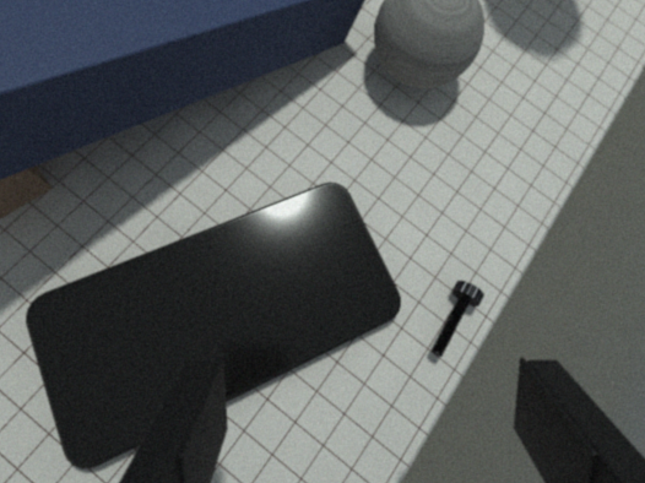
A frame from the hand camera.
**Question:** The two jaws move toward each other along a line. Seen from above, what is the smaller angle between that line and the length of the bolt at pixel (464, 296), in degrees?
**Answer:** 57

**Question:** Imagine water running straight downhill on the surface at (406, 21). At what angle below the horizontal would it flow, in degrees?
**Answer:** 49

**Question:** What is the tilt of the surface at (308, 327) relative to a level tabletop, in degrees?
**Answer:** 0

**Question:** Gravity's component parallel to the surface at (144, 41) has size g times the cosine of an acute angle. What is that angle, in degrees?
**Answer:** 74

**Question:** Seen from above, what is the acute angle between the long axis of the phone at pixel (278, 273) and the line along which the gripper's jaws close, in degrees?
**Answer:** 25

